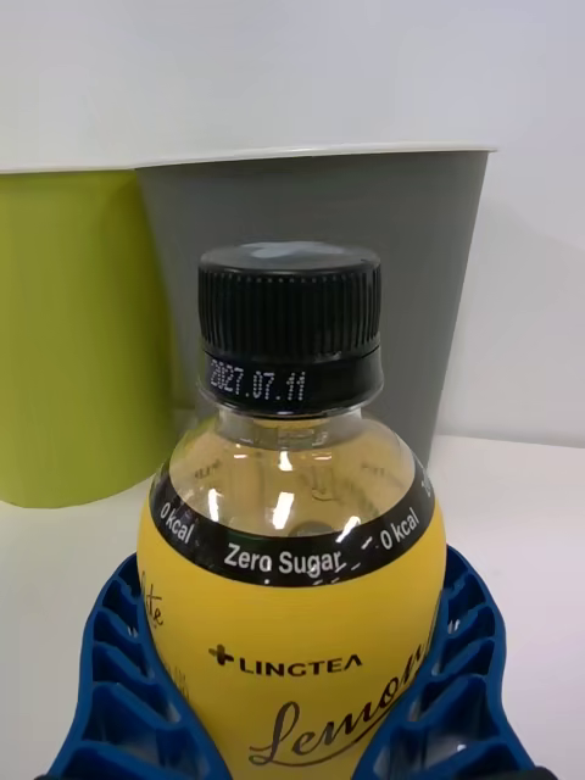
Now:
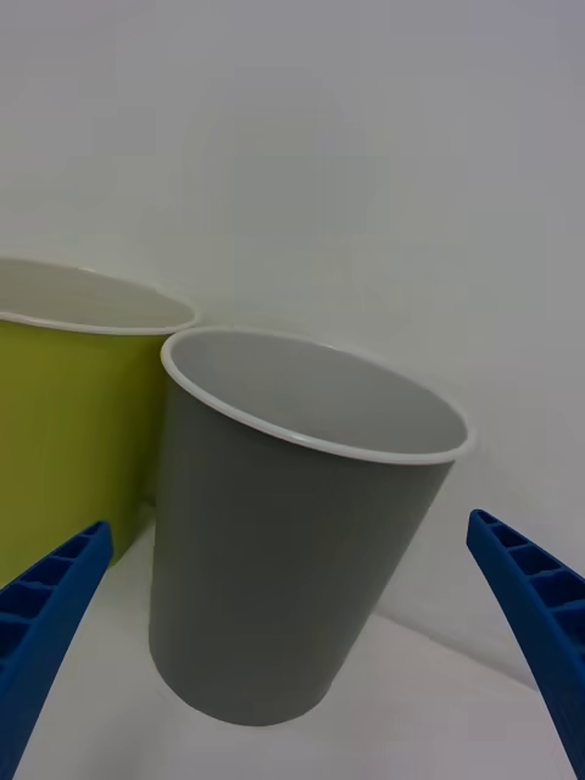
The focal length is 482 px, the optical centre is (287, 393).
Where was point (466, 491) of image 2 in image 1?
[507, 266]
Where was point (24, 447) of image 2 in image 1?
[25, 335]
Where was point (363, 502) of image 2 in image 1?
[394, 226]
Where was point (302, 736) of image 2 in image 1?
hidden
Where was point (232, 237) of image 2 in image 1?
[173, 71]
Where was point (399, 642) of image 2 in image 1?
[480, 454]
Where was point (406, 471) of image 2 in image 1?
[431, 169]
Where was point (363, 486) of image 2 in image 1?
[388, 201]
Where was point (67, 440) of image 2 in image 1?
[66, 316]
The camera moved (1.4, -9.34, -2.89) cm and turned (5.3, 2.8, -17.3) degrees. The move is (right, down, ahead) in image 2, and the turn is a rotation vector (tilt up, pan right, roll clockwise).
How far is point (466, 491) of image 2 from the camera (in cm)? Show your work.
Same point in image 1: (507, 266)
Lens distortion: small
With the camera's turn undone = (507, 266) rotated by (-5.3, -2.8, 17.3) degrees = (497, 379)
Disparity in y = 379 - 491 = -112 px
Pixels from centre = 379 - 393 = -14 px
Depth = (focal length * move down - pixels from centre * move ahead) / disparity = (482 * (-9.34) - (-14) * (-2.89)) / (-112) = (-4501.88 - 40.46) / (-112) = -4542.34 / (-112) = 40.6 cm
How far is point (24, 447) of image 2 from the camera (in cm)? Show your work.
Same point in image 1: (25, 335)
Lens distortion: small
With the camera's turn undone = (25, 335) rotated by (-5.3, -2.8, 17.3) degrees = (21, 299)
Disparity in y = 299 - 447 = -148 px
Pixels from centre = 299 - 393 = -94 px
Depth = (focal length * move down - pixels from centre * move ahead) / disparity = (482 * (-9.34) - (-94) * (-2.89)) / (-148) = (-4501.88 - 271.66) / (-148) = -4773.54 / (-148) = 32.3 cm
